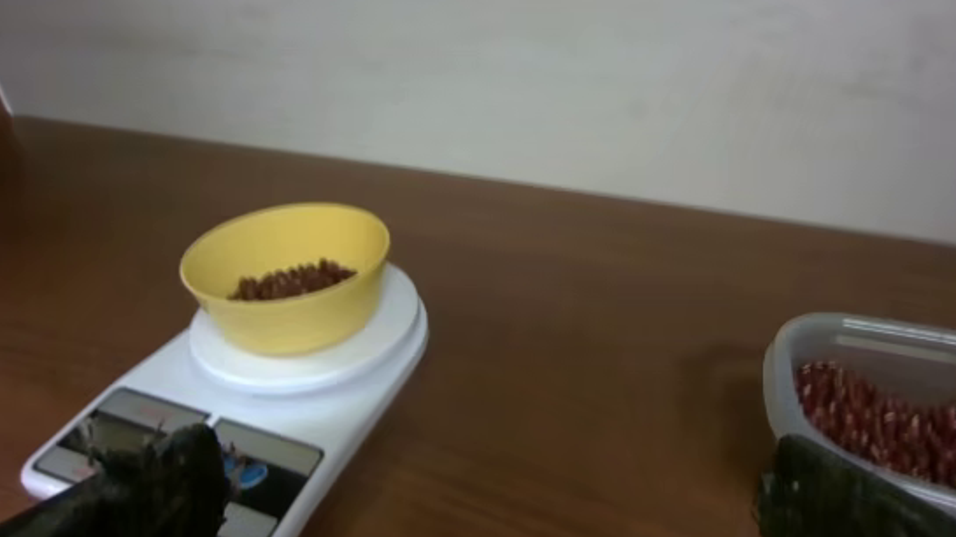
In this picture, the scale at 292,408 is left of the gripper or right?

left

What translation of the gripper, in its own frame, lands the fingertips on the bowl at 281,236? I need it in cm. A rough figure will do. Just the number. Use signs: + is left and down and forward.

15, 8, 29

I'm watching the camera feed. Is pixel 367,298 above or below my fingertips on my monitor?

Above

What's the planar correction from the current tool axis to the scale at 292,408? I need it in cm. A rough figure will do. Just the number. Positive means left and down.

12, 14

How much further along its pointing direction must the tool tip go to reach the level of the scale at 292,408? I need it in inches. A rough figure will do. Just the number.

7

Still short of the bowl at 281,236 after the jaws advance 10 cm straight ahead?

Yes

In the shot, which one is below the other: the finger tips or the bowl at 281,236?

The finger tips

